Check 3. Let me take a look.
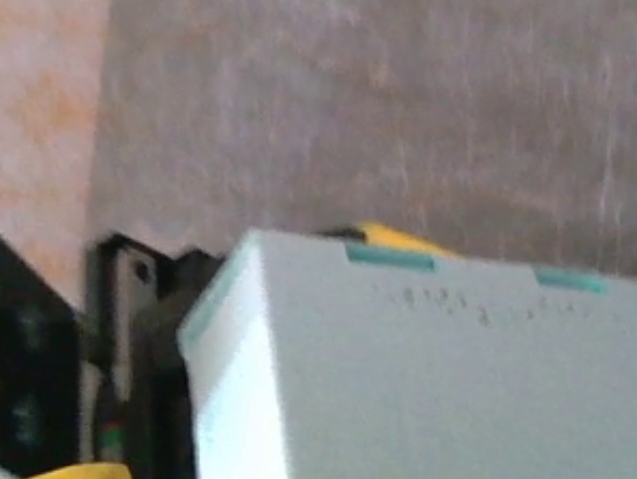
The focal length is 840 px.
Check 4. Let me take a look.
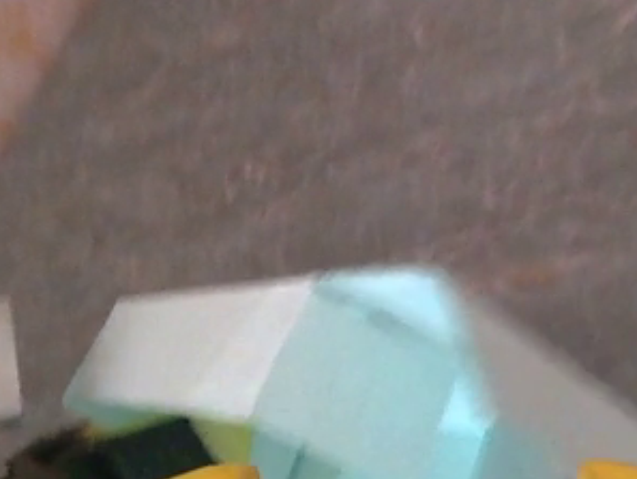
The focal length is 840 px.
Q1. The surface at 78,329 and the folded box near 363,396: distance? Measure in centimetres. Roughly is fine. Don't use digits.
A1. forty-one centimetres

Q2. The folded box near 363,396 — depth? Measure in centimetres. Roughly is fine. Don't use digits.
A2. twenty-one centimetres

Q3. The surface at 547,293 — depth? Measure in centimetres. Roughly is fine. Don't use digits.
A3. forty-one centimetres

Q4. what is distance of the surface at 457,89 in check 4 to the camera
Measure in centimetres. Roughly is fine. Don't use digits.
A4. fifty centimetres

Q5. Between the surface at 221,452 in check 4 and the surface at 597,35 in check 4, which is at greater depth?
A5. the surface at 597,35 in check 4

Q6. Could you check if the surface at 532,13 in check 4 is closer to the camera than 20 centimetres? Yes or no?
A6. no

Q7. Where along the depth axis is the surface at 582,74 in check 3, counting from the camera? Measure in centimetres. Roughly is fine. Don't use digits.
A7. twenty-one centimetres

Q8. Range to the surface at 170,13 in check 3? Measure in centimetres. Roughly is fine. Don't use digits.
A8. fifty-one centimetres

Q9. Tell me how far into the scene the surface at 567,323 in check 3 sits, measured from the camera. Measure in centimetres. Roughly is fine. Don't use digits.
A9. seventeen centimetres

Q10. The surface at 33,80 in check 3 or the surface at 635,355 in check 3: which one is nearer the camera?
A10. the surface at 635,355 in check 3

